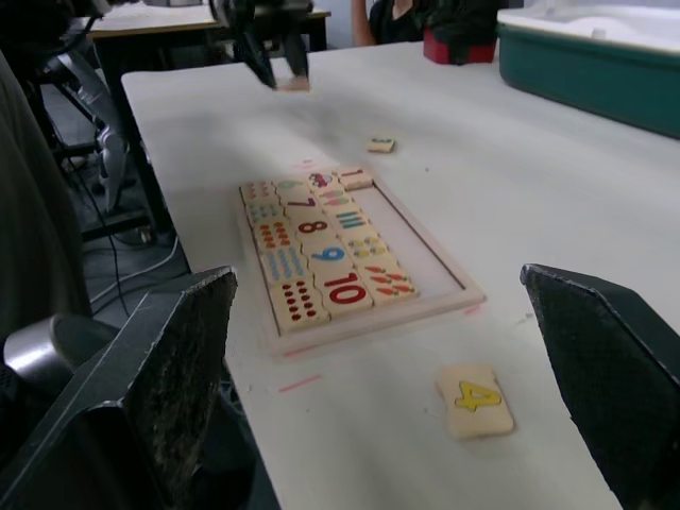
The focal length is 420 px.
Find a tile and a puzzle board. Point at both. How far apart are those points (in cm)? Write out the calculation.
Tile: at (295, 300), depth ≈ 24.2 cm
Puzzle board: at (351, 266), depth ≈ 26.7 cm
Gap in the image plane ≈ 3.8 cm
Depth gap = 26.7 − 24.2 = 2.5 cm
Distance = √(gap in the image plane² + depth gap²) = √(3.8² + 2.5²) = 4.5 cm
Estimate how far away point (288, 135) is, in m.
0.470
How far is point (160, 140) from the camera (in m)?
0.470
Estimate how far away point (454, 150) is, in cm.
42.3
